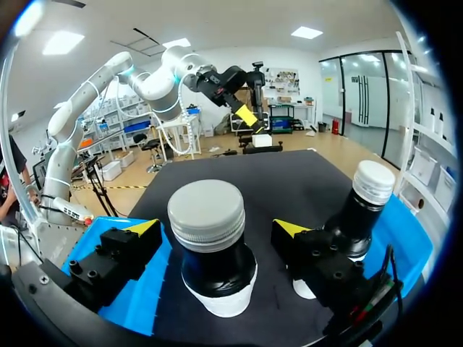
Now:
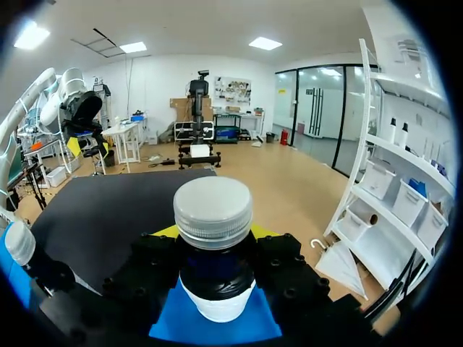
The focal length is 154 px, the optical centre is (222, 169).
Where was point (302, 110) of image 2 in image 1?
[349, 98]
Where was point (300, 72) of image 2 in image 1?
[343, 60]
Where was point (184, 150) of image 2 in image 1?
[244, 141]
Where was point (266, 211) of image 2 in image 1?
hidden
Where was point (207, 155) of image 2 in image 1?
[270, 144]
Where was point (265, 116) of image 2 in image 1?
[316, 105]
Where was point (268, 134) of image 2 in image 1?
[319, 123]
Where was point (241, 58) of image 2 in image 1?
[284, 48]
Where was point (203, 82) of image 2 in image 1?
[259, 73]
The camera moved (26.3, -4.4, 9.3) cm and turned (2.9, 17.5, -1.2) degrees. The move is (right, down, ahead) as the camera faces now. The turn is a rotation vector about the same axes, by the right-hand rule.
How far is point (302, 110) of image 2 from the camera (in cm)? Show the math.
Same point in image 1: (349, 98)
Lens distortion: too large to triangulate
Depth ~ 344.7 cm
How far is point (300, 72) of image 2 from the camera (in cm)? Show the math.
Same point in image 1: (343, 60)
Lens distortion: too large to triangulate
Depth ~ 314.3 cm
